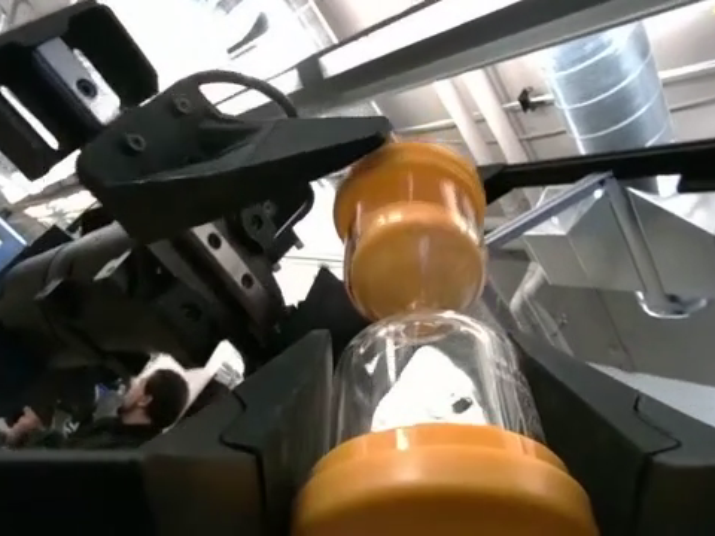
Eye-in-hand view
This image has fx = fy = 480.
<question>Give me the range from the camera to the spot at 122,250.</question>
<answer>6.9 inches.</answer>
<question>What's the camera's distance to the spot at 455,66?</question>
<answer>59.2 inches.</answer>
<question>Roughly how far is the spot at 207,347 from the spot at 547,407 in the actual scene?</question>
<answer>5.3 inches.</answer>
